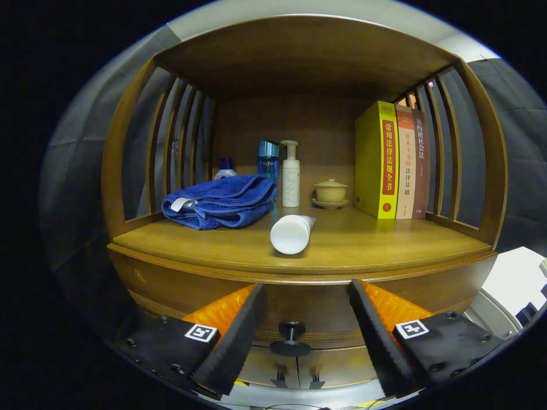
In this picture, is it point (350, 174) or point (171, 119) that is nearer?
point (171, 119)

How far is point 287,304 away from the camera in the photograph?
154 mm

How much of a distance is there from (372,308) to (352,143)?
0.534 meters

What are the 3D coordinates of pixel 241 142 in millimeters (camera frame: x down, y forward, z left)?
(-226, 562, 107)

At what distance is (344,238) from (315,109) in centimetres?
48.2

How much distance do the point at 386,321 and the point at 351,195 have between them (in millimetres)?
493

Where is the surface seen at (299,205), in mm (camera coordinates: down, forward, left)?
(1, 540, -77)

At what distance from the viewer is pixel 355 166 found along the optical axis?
0.499 m

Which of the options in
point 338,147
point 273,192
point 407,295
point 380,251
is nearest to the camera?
point 407,295

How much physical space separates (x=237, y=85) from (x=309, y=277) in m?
0.573

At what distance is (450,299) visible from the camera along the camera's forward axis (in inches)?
4.95

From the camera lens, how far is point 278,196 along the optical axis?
546mm

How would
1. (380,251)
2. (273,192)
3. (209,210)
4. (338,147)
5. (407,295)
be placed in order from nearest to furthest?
(407,295) < (380,251) < (209,210) < (273,192) < (338,147)

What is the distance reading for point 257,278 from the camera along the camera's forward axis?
161 mm

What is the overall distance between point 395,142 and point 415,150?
0.170ft

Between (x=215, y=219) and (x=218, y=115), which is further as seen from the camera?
(x=218, y=115)

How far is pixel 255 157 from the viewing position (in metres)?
0.561

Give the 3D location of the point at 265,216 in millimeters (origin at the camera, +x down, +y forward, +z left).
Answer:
(27, 397, 17)

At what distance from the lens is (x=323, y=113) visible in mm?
501

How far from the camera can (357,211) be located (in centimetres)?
42.5

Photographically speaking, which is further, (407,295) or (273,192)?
(273,192)

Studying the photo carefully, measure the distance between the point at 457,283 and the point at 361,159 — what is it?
0.410 meters

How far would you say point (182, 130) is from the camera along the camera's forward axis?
1.320ft
